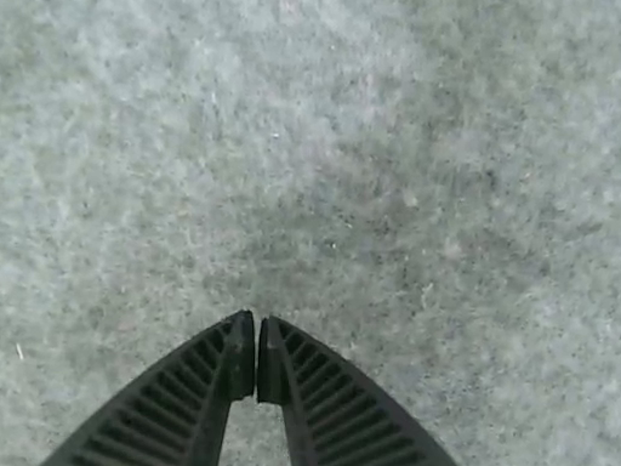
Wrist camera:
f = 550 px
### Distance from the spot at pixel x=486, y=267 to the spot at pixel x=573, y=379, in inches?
About 1.6 inches

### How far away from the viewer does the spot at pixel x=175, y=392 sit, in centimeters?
About 10.0 centimeters

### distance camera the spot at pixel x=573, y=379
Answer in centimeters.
About 15.7 centimeters

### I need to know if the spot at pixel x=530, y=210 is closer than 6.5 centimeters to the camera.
No

